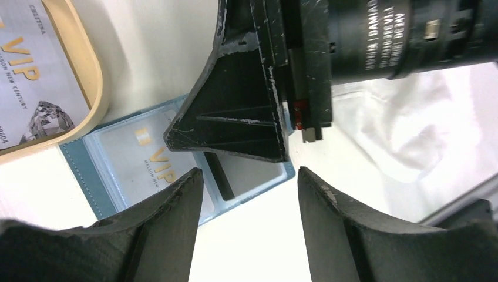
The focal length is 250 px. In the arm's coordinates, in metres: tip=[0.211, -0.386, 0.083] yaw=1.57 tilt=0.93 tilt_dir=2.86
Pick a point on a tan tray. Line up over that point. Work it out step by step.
Tan tray: pixel (68, 26)
Spot straight below the gripper: (221, 163)
Offset right in the picture ≈ -0.107 m
Offset up in the picture ≈ 0.096 m
Picture right, in the arm's axes = (cos(yaw), sin(yaw)) = (cos(1.57), sin(1.57)) = (0.001, 1.000)
Picture up, in the arm's axes = (-sin(yaw), cos(yaw)) = (-1.000, 0.001)
Move = offset right × picture right + offset up × picture up = -0.107 × (0.001, 1.000) + 0.096 × (-1.000, 0.001) = (-0.096, -0.107) m
Target = tip + move = (0.211, -0.386) + (-0.096, -0.107) = (0.115, -0.493) m
Distance to move = √((-0.096)² + (-0.107)²) = 0.144 m
Lined up to begin with (within 0.02 m)? 0.144 ≥ 0.02, so no
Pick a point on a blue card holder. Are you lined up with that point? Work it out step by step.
Blue card holder: pixel (125, 165)
Spot straight below the gripper: (221, 163)
Offset right in the picture ≈ -0.073 m
Offset up in the picture ≈ 0.001 m
Picture right, in the arm's axes = (cos(yaw), sin(yaw)) = (cos(1.57), sin(1.57)) = (0.001, 1.000)
Picture up, in the arm's axes = (-sin(yaw), cos(yaw)) = (-1.000, 0.001)
Move = offset right × picture right + offset up × picture up = -0.073 × (0.001, 1.000) + 0.001 × (-1.000, 0.001) = (-0.001, -0.073) m
Target = tip + move = (0.211, -0.386) + (-0.001, -0.073) = (0.210, -0.459) m
Distance to move = √((-0.001)² + (-0.073)²) = 0.073 m
Lined up (within 0.02 m)? 0.073 ≥ 0.02, so no
